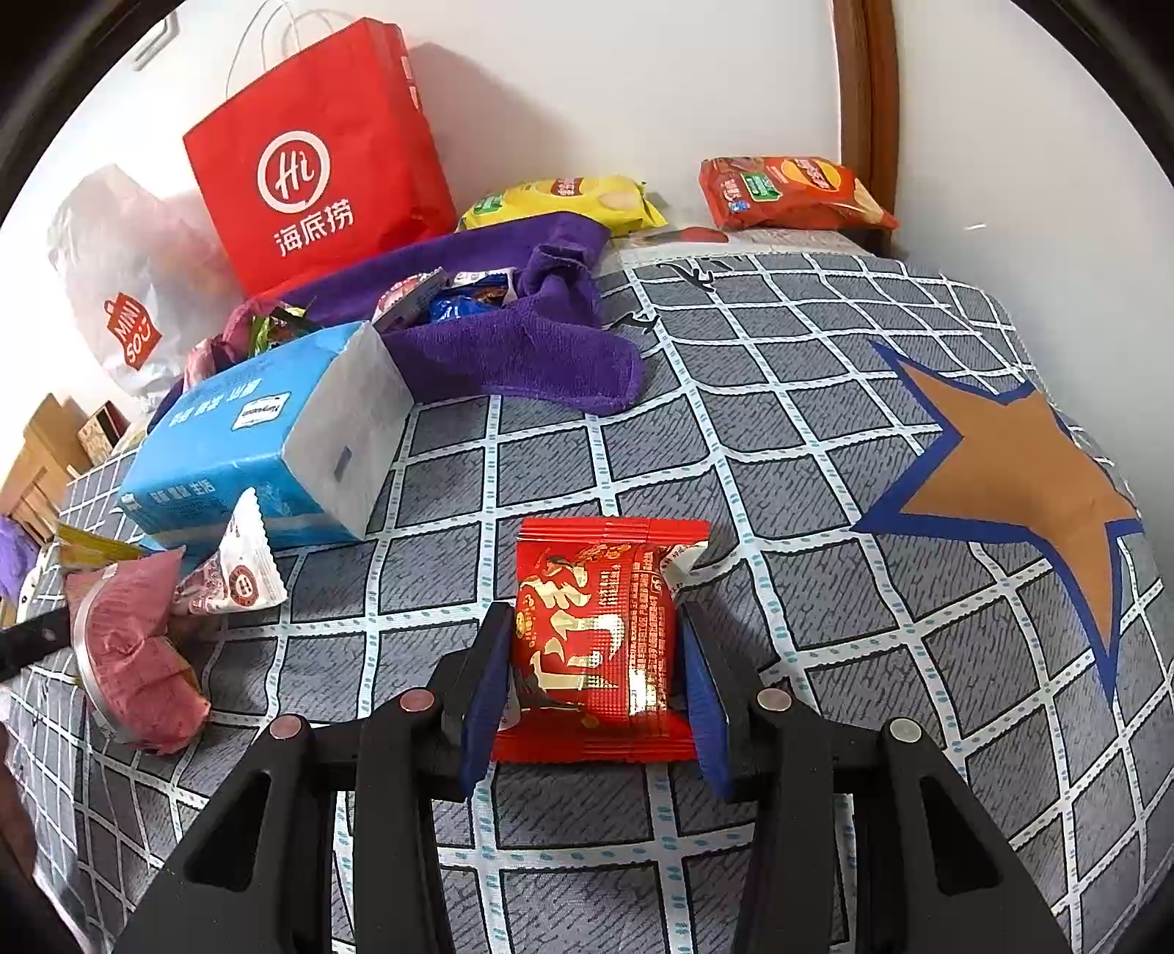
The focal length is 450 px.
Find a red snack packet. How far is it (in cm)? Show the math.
Position in the image: (599, 635)
Edge pixels: (514, 635), (675, 645)
Apparent span = sqrt((675 - 514)**2 + (645 - 635)**2) = 161 px
Real span ~ 3.8 cm
Distance = focal length * real span / apparent span = 450 * 3.8 / 161 = 10.6 cm
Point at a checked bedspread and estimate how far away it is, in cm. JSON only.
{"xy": [734, 439], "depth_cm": 15.8}
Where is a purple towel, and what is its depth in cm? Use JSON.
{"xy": [513, 338], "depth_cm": 17.9}
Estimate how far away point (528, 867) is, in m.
0.077
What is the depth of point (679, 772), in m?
0.089
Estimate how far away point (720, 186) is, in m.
0.339
